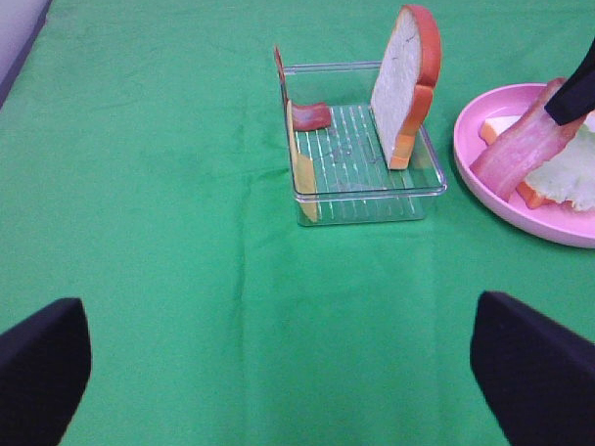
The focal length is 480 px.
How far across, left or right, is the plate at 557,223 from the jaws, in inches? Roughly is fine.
10 inches to the right.

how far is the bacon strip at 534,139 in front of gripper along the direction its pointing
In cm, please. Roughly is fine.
31 centimeters or so.

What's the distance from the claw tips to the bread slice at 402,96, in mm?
My estimate: 365 millimeters.

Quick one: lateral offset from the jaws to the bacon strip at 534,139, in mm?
227 millimeters to the right, roughly.

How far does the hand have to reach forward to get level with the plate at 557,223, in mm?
Something like 297 millimeters.

